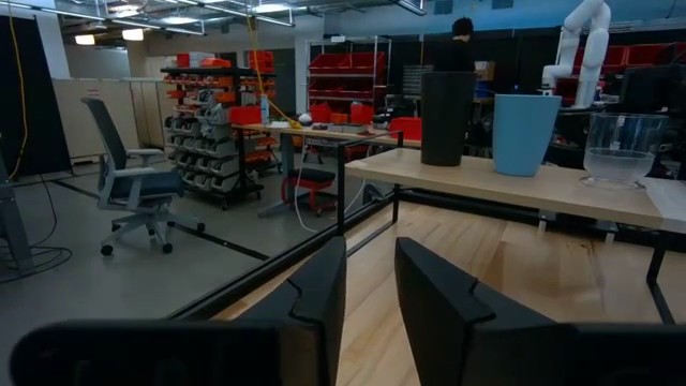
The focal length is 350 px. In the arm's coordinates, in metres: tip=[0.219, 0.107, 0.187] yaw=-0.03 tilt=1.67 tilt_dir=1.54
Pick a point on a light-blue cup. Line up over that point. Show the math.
Light-blue cup: at (525, 114)
Spot straight below the gripper: below the image
Error right in the image ≈ 0.213 m
Error up in the image ≈ 0.343 m
Image right, in the arm's axes = (cos(yaw), sin(yaw)) = (cos(-0.03), sin(-0.03)) = (1.000, -0.030)
Image up, in the arm's axes = (-sin(yaw), cos(yaw)) = (0.030, 1.000)
Move = error right × image right + error up × image up = 0.213 × (1.000, -0.030) + 0.343 × (0.030, 1.000) = (0.223, 0.337) m
Goal = tip + move = (0.219, 0.107) + (0.223, 0.337) = (0.442, 0.444) m
Length of the move = √(0.223² + 0.337²) = 0.404 m
Lined up before the move (within 0.02 m)? 0.404 ≥ 0.02, so no
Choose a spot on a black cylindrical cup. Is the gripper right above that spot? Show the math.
Black cylindrical cup: at (446, 86)
Spot straight below the gripper: below the image
Error right in the image ≈ 0.122 m
Error up in the image ≈ 0.383 m
Image right, in the arm's axes = (cos(yaw), sin(yaw)) = (cos(-0.03), sin(-0.03)) = (1.000, -0.030)
Image up, in the arm's axes = (-sin(yaw), cos(yaw)) = (0.030, 1.000)
Move = error right × image right + error up × image up = 0.122 × (1.000, -0.030) + 0.383 × (0.030, 1.000) = (0.133, 0.379) m
Goal = tip + move = (0.219, 0.107) + (0.133, 0.379) = (0.352, 0.486) m
Length of the move = √(0.133² + 0.379²) = 0.402 m
Lined up (within 0.02 m)? 0.402 ≥ 0.02, so no
